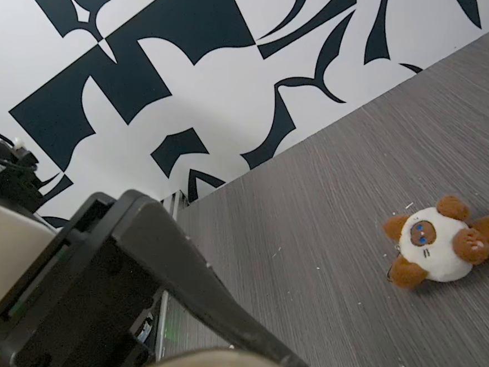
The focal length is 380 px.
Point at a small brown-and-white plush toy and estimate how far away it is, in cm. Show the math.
Location: (444, 244)
Edges: (437, 202), (465, 275)
Apparent span = √((465 - 437)² + (275 - 202)²) = 78 px
Actual span ≈ 6.7 cm
Depth = focal length · actual span / apparent span = 380 · 6.7 / 78 = 32.6 cm
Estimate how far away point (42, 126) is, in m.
0.684
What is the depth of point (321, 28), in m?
0.610
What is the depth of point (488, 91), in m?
0.482
